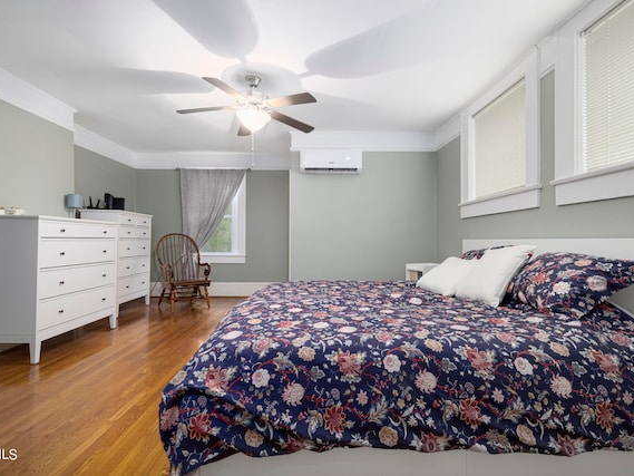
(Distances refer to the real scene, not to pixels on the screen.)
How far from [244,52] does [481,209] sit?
251cm

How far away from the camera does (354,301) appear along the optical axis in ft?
6.80

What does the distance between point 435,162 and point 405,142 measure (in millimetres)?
487

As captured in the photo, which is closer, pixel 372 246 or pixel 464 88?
pixel 464 88

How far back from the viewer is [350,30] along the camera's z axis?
2.26 m

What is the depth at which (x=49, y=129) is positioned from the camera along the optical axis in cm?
343

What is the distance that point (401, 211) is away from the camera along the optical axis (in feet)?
14.7

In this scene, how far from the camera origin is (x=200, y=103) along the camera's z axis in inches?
136

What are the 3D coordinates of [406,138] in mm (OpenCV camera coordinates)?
(1191, -1326, 4467)

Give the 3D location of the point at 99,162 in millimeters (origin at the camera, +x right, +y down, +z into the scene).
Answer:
(-3084, -1076, 4723)

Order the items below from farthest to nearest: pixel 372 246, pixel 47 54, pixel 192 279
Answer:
1. pixel 192 279
2. pixel 372 246
3. pixel 47 54

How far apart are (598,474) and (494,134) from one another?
268 cm

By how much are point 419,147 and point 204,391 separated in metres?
4.16

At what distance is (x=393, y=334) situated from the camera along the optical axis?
1.34 meters

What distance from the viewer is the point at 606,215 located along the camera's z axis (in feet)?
6.14

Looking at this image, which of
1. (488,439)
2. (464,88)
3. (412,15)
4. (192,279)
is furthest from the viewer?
(192,279)

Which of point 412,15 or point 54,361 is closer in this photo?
point 412,15

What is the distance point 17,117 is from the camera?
3062 mm

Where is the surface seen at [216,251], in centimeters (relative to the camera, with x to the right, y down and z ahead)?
(-174, 23, 577)

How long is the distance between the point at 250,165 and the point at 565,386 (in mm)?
5215

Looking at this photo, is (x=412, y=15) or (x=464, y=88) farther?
(x=464, y=88)

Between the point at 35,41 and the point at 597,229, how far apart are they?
12.9ft

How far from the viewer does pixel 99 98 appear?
11.1 ft
